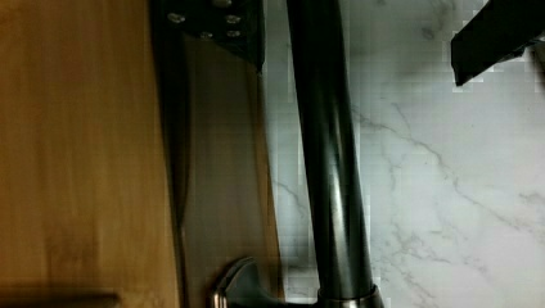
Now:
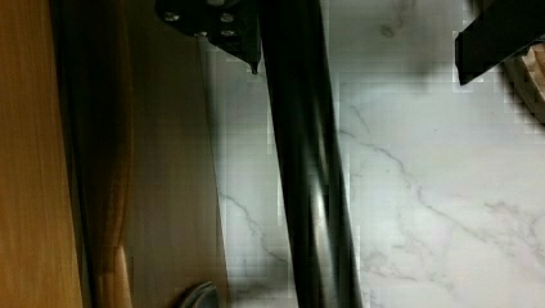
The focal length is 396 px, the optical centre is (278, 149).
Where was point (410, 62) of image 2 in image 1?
[450, 62]
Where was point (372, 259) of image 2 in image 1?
[409, 243]
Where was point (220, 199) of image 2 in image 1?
[273, 186]
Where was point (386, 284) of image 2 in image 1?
[422, 265]
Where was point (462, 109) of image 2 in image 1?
[499, 106]
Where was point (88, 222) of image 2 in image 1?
[179, 206]
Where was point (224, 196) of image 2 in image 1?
[276, 184]
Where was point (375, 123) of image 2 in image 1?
[415, 119]
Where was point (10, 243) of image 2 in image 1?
[126, 220]
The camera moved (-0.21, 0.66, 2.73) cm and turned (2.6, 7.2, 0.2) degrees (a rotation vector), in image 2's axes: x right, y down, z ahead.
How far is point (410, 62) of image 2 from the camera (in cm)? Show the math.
In image 1: (450, 62)
Lens distortion: small
With the camera's turn undone = (450, 62) rotated by (-2.6, -7.2, -0.2) degrees = (392, 84)
Disparity in y = 84 - 62 = 22 px
Pixels from centre = 84 - 149 = -65 px
Depth = (focal length * move down - pixels from centre * move ahead) / disparity = (396 * 0.66 - (-65) * 2.73) / 22 = (261.36 - (-177.45)) / 22 = 438.81 / 22 = 19.9 cm
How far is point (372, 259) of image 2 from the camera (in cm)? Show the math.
In image 1: (409, 243)
Lens distortion: small
With the camera's turn undone = (409, 243) rotated by (-2.6, -7.2, -0.2) degrees = (357, 258)
Disparity in x = 357 - 372 = -15 px
Pixels from centre = 357 - 278 = 79 px
Depth = (focal length * move right - pixels from centre * move ahead) / disparity = (396 * (-0.21) - 79 * 2.73) / (-15) = (-83.16 - 215.67) / (-15) = -298.83 / (-15) = 19.9 cm
